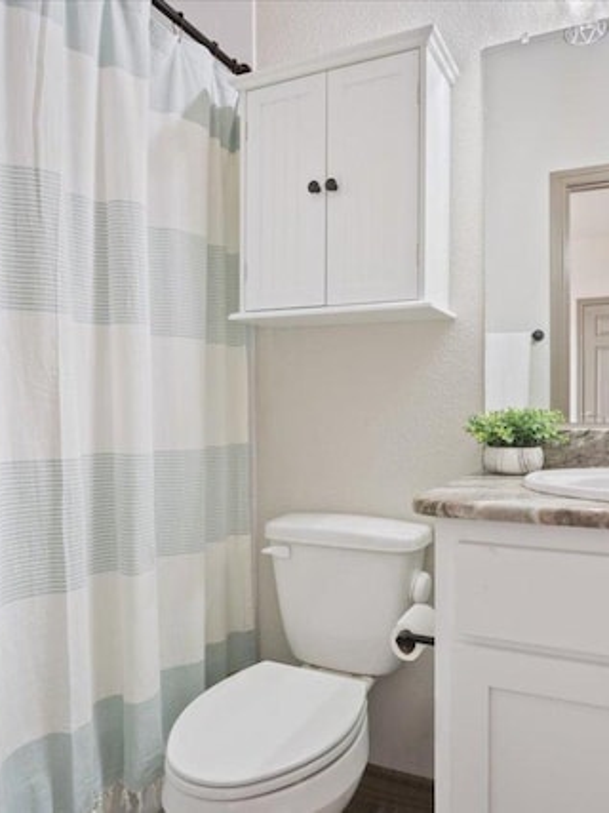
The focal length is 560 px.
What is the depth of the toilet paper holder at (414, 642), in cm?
129.8
